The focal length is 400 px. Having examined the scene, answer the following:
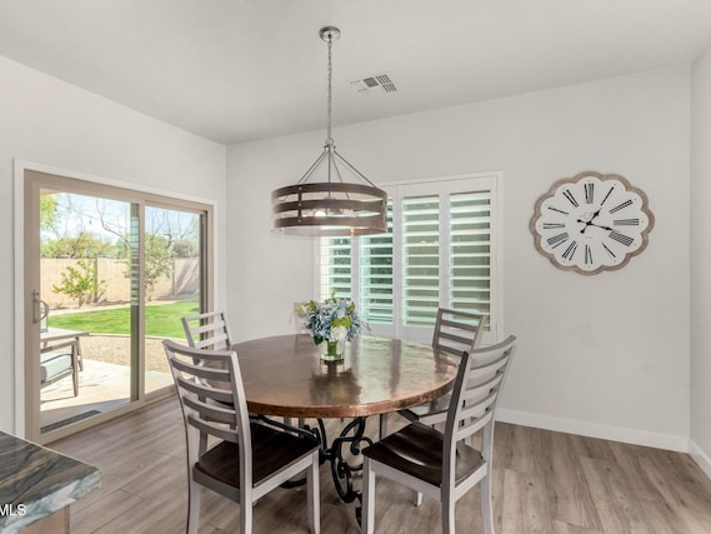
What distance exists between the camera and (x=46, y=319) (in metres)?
2.88

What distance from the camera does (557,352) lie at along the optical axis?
3236 millimetres

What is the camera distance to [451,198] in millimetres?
3567

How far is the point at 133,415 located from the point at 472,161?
12.3ft

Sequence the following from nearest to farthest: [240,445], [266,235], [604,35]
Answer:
[240,445]
[604,35]
[266,235]

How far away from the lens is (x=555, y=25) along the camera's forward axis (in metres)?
2.39

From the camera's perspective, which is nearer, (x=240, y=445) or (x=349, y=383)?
(x=240, y=445)

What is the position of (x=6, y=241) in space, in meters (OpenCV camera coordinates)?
(-2.38, -0.17, 2.60)

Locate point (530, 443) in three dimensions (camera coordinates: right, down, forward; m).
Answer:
(1.29, 1.31, 3.02)

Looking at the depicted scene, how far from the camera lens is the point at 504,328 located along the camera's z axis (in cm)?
337

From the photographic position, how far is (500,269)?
338 cm

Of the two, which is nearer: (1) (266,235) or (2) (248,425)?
(2) (248,425)

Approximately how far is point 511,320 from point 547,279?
437mm

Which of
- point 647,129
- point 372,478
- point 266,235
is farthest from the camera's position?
point 266,235

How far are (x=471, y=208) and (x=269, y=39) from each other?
81.8 inches

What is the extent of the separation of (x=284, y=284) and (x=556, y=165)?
2.79 metres

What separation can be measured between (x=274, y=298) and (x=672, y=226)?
3.53m

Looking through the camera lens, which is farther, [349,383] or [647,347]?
[647,347]

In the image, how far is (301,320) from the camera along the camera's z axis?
3666 mm

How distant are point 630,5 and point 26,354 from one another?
4378 millimetres

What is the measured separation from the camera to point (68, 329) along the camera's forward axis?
3048 mm

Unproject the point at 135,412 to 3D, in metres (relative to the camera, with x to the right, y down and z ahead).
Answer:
(-2.00, 1.32, 3.52)

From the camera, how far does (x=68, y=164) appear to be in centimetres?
297
